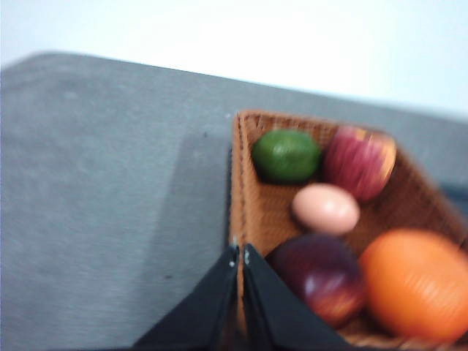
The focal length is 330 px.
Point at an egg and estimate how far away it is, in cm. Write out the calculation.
Pixel: (326, 208)
Edges: (291, 203), (360, 214)
Span in the image = √((360 - 291)² + (214 - 203)²) = 70 px
Real span ≈ 6.2 cm
Depth = focal length × real span / span in the image = 330 × 6.2 / 70 = 29.2 cm
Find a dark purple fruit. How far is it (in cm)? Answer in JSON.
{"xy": [322, 275], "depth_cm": 19.5}
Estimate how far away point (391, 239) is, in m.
0.239
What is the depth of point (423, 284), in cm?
20.7
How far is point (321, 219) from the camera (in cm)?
29.2
